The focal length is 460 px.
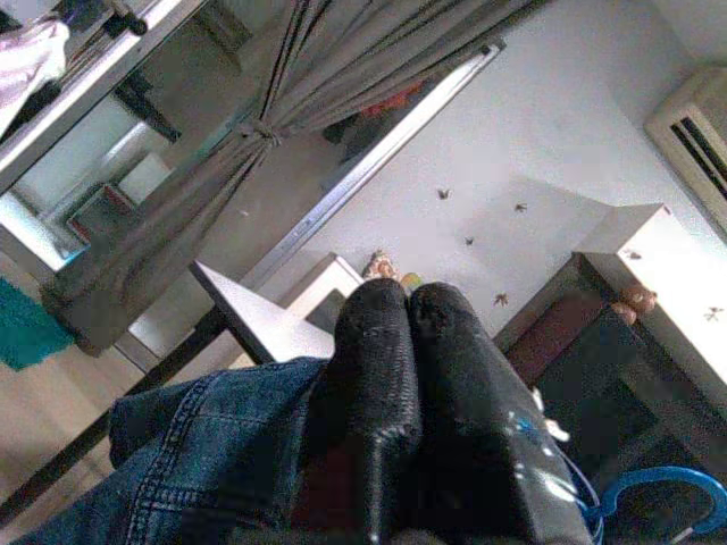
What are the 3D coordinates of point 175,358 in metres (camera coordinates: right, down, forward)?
(-0.320, 0.142, 0.767)

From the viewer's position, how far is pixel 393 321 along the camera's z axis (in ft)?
0.238

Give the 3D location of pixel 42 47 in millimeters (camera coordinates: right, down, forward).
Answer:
(-433, -303, 611)

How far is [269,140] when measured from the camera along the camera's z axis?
1443 millimetres

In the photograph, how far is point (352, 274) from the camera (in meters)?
1.287

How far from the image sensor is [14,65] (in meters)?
0.580

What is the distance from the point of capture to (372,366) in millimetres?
63

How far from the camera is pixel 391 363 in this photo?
0.064m

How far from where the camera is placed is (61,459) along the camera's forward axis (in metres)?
0.781

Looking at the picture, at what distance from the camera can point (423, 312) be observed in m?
0.080

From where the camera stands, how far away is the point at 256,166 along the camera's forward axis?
1.434 metres

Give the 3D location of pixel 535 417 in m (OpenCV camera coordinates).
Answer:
(0.023, 0.020, 0.064)
